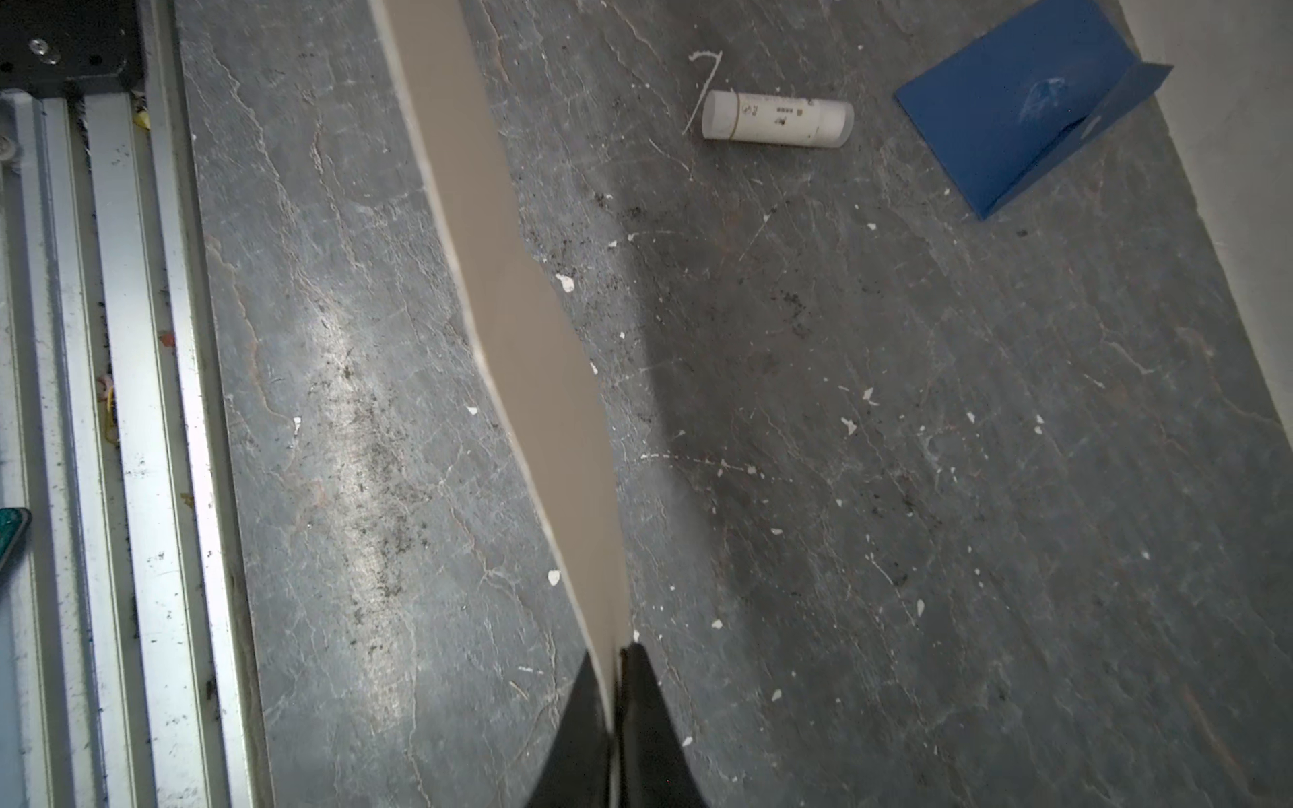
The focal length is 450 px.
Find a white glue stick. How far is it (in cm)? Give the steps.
Pixel: (743, 116)
Endpoints: (702, 113), (852, 125)
Span in the image = √((852 - 702)² + (125 - 113)²) = 150 px
Real span ≈ 10.1 cm
Distance from the camera = focal length × real span / span in the image = 450 × 10.1 / 150 = 30.3 cm
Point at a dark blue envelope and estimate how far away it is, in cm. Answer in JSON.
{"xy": [1025, 93], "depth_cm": 34.9}
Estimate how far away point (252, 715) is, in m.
0.22
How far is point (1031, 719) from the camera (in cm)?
28.1
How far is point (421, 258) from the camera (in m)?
0.27
